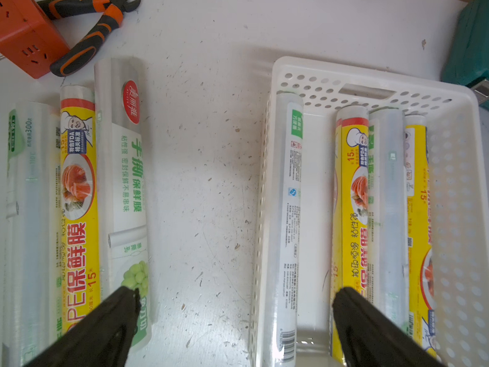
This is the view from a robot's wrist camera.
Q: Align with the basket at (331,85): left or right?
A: Right.
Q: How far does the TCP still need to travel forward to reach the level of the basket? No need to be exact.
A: 21 cm.
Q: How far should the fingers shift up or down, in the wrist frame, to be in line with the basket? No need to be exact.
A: Up 7 cm.
